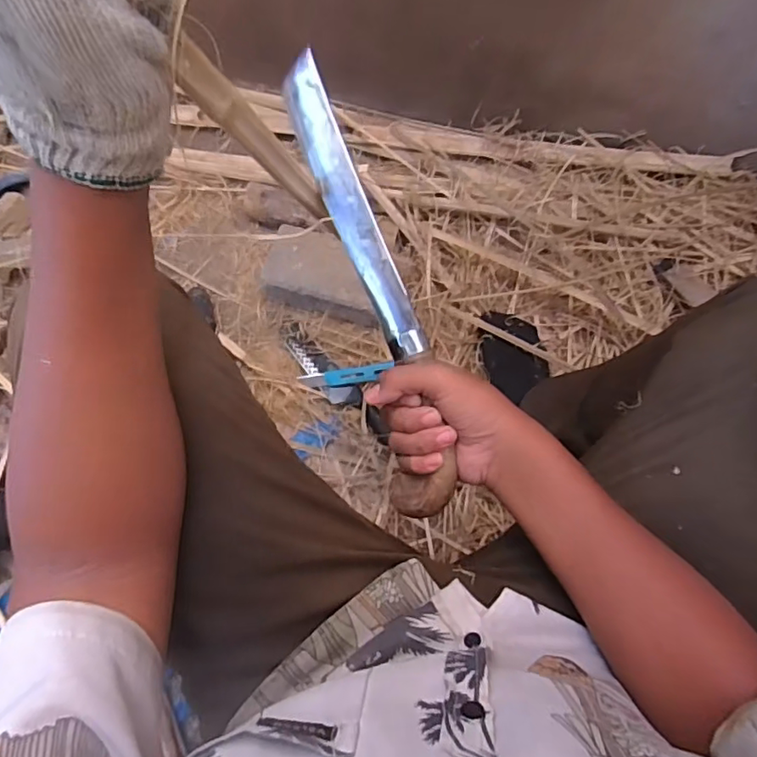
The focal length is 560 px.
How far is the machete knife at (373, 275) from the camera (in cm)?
45.1
